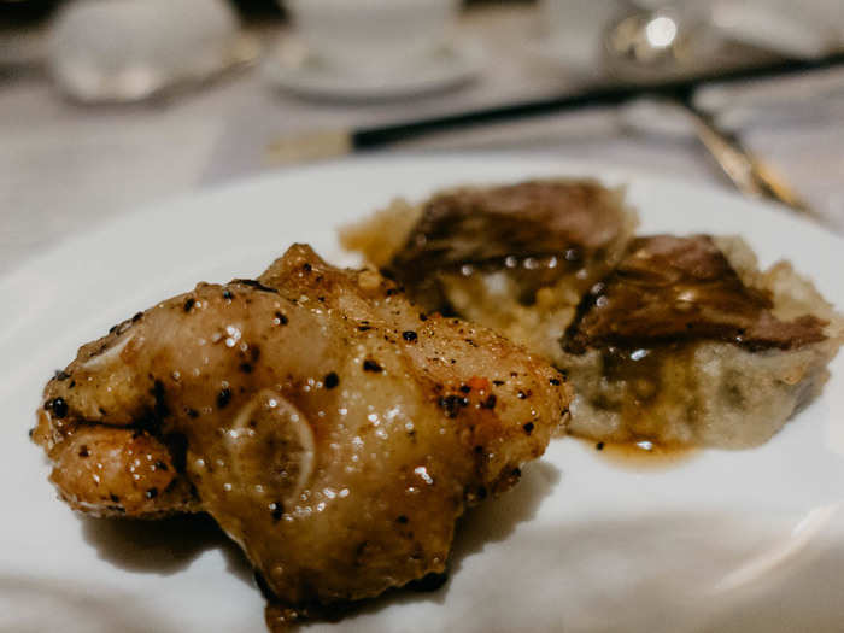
Find the distance between the white plate located at column 369, row 83 and the camera. I need it in inches.
Answer:
24.1
what's the gap in depth from the spot at column 44, row 316 to the spot at column 317, row 28
I need it in inches.
Answer:
10.4
Looking at this photo, would you say the spot at column 176, row 262 is nearer to the camera than the spot at column 106, row 116? True or false?
Answer:
true
Not the pixel distance, the real one: how far is the spot at column 317, row 28 from the white plate located at column 369, row 83? I need it in inches.
Answer:
2.0
Between the spot at column 176, row 262 and the spot at column 106, row 116, how far is it? I need it in inches.
Answer:
10.8
